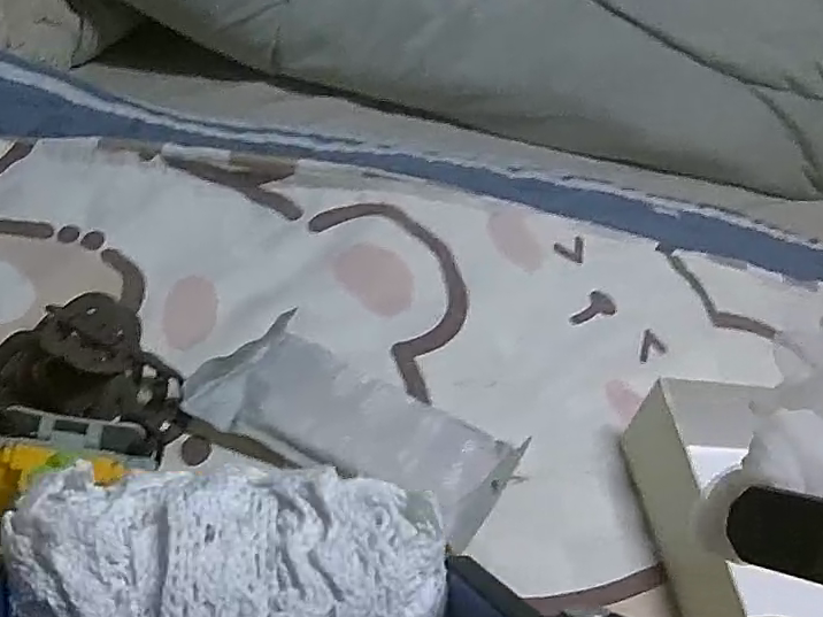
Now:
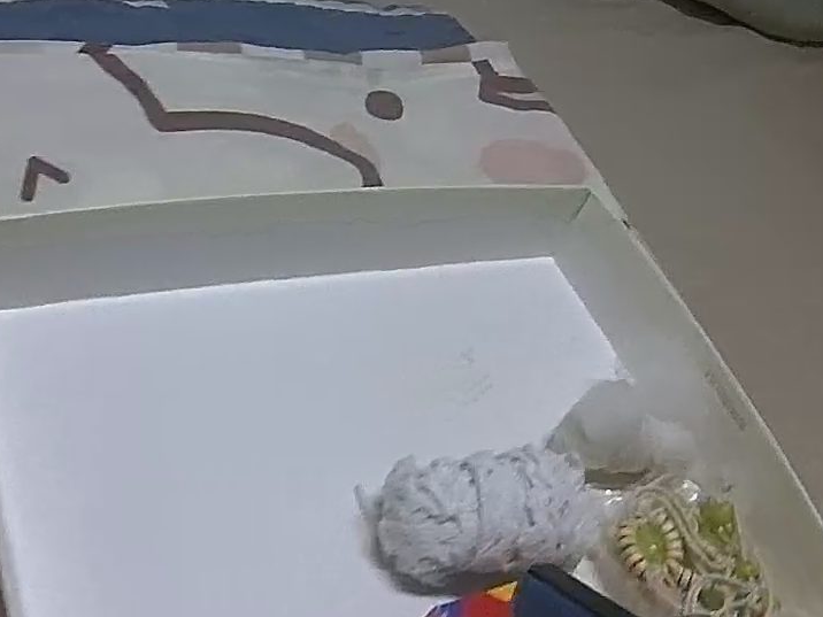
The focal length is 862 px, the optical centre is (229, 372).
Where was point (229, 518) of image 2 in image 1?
[797, 611]
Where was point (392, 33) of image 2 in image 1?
[822, 265]
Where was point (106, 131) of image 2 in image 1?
[686, 319]
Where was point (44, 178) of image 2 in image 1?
[652, 348]
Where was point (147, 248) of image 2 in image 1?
[745, 416]
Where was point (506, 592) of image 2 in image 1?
out of view
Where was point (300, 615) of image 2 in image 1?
out of view
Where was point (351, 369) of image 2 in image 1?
out of view
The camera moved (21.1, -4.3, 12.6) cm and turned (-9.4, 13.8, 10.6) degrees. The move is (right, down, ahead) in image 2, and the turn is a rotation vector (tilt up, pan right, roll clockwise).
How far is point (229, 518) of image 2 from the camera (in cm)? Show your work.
Match in image 1: (797, 611)
Lens distortion: too large to triangulate
Depth ≈ 31.1 cm
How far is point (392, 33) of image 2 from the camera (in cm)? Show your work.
Match in image 1: (822, 265)
Lens distortion: too large to triangulate
Depth ≈ 55.0 cm
